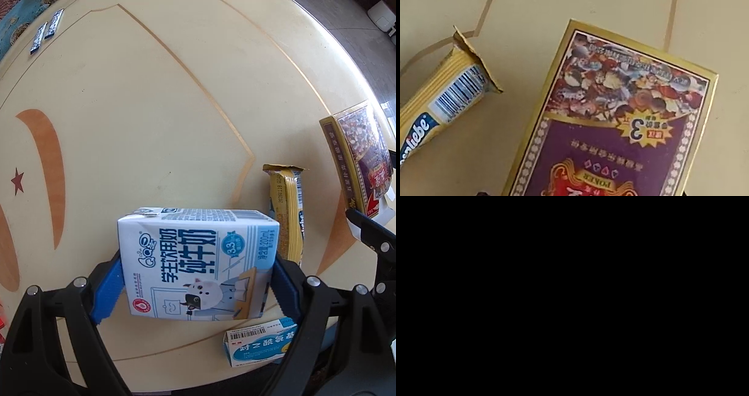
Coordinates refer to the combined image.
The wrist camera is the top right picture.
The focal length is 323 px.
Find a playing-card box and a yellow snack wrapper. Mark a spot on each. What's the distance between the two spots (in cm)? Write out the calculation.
Playing-card box: at (610, 148), depth: about 10.4 cm
Yellow snack wrapper: at (421, 127), depth: about 12.9 cm
Offset in the image plane: about 7.9 cm
Depth offset = 12.9 - 10.4 = 2.5 cm
Distance = sqrt(offset in the image plane^2 + depth offset^2) = sqrt(7.9^2 + 2.5^2) = 8.3 cm
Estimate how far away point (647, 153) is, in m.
0.10
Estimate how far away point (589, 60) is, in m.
0.11
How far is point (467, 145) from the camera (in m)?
0.15
